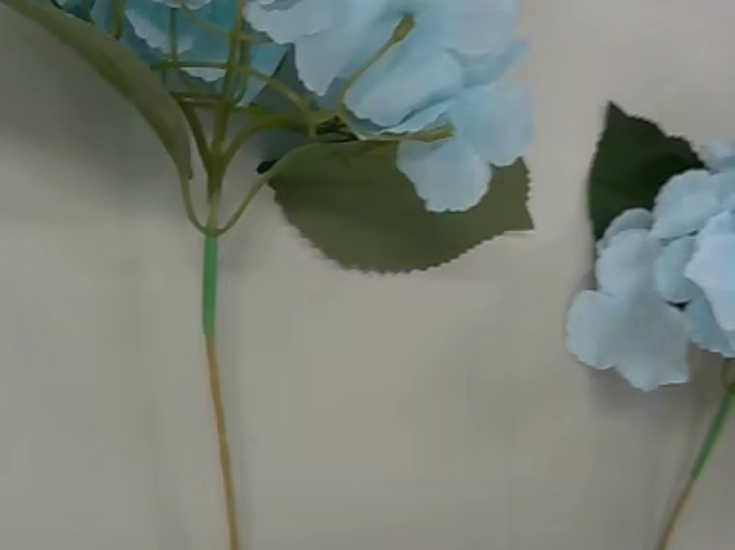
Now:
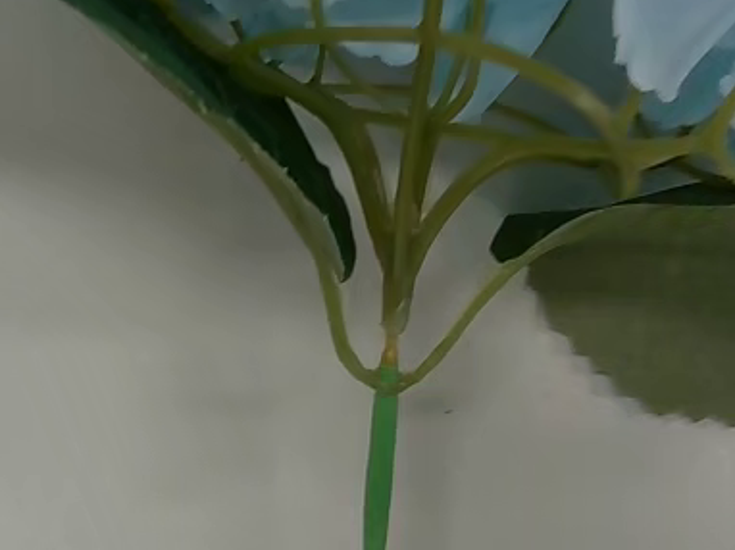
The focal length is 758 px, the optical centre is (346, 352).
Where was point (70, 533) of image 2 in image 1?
[23, 346]
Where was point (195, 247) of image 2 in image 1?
[95, 177]
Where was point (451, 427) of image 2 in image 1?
[240, 277]
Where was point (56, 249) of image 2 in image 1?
[14, 177]
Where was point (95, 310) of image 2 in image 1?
[37, 213]
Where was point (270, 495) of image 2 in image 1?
[142, 318]
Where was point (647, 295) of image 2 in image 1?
[334, 204]
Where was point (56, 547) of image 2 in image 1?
[15, 355]
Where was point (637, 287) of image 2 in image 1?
[329, 200]
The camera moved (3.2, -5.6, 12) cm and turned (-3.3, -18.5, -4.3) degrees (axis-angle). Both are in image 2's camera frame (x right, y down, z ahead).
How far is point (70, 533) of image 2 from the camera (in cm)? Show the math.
In image 1: (23, 346)
Lens distortion: small
Corrected for the turn = (23, 346) rotated by (3.3, 18.5, 4.3) degrees = (287, 290)
Disparity in y = 290 − 533 = -243 px
Pixels from centre = 290 − 352 = -62 px
Depth = (focal length × move down − pixels from centre × move ahead) / disparity = (758 × (-5.6) − (-62) × 12) / (-243) = (-4244.8 − (-744)) / (-243) = -3500.8 / (-243) = 14.4 cm
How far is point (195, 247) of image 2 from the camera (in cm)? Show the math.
In image 1: (95, 177)
Lens distortion: small
Corrected for the turn = (95, 177) rotated by (3.3, 18.5, 4.3) degrees = (361, 131)
Disparity in x = 361 − 195 = 166 px
Pixels from centre = 361 − 346 = 15 px
Depth = (focal length × move right − pixels from centre × move ahead) / disparity = (758 × 3.2 − 15 × 12) / 166 = (2425.6 − 180) / 166 = 2245.6 / 166 = 13.5 cm
